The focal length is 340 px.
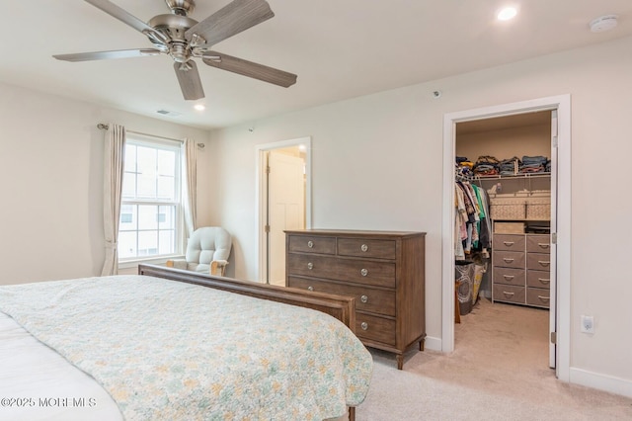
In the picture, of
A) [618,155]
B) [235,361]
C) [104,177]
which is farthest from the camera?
[104,177]

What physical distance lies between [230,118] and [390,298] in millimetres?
3011

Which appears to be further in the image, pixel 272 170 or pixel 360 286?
pixel 272 170

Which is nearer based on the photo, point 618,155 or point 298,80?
point 618,155

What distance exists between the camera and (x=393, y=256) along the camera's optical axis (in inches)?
107

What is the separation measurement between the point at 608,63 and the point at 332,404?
288 centimetres

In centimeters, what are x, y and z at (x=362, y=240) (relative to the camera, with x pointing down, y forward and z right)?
(25, 288, 40)

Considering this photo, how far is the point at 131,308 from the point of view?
1.67m

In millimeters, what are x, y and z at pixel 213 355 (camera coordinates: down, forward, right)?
(474, 1114, -335)

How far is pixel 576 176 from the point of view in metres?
2.48

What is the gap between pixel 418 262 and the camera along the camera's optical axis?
2.99 meters

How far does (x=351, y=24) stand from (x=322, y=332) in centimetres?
187

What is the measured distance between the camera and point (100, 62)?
2.71 m

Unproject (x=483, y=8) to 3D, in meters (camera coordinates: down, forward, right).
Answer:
(-1.18, 1.98, 0.98)

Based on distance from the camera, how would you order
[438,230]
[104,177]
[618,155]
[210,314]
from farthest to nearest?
[104,177]
[438,230]
[618,155]
[210,314]

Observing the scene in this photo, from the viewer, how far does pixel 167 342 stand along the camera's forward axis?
47.9 inches

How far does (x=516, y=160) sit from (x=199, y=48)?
4279 mm

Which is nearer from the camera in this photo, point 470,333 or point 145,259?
point 470,333

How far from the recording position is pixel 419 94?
3.19 m

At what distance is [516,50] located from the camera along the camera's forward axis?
99.2 inches

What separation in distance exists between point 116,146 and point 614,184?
4603 mm

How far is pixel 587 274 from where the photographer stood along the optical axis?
2.46m

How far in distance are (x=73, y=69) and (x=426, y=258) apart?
3455 mm
